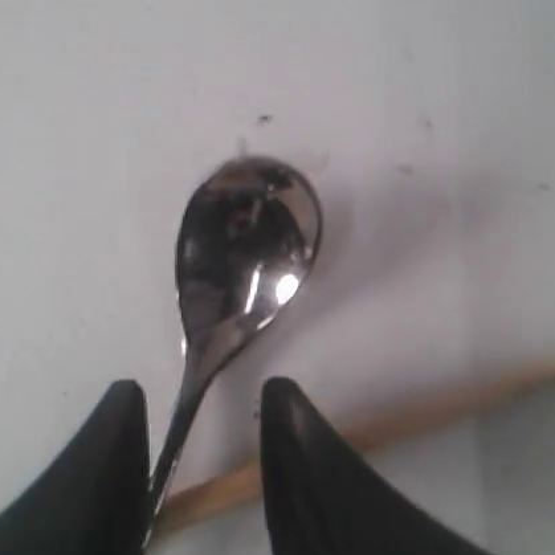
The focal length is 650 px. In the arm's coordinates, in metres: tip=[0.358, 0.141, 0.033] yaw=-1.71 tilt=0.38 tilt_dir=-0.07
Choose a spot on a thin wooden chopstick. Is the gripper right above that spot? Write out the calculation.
Thin wooden chopstick: at (441, 402)
Going straight down, the gripper lands at: (200, 432)
Gap right in the image: about 0.055 m
Gap up in the image: about 0.008 m
Image right, in the arm's axes = (cos(yaw), sin(yaw)) = (cos(-1.71), sin(-1.71)) = (-0.139, -0.990)
Image up, in the arm's axes = (-sin(yaw), cos(yaw)) = (0.990, -0.139)
Move = gap right * image right + gap up * image up = 0.055 * (-0.139, -0.990) + 0.008 * (0.990, -0.139) = (0.000, -0.056) m
New position = tip + move = (0.358, 0.141) + (0.000, -0.056) = (0.358, 0.085) m
Distance to move = sqrt(0.000^2 + (-0.056)^2) = 0.056 m
Lined up (within 0.02 m)? 0.056 >= 0.02, so no
